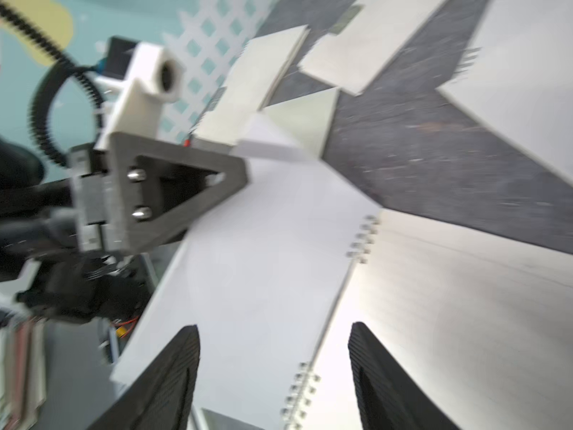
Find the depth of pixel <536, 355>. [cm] 16.5cm
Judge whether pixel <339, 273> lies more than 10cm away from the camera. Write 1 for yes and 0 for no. 1
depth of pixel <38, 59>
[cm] 41.7cm
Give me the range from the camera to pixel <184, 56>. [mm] 568mm
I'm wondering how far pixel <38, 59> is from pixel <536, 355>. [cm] 76.1cm
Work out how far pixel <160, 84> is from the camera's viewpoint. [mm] 174mm
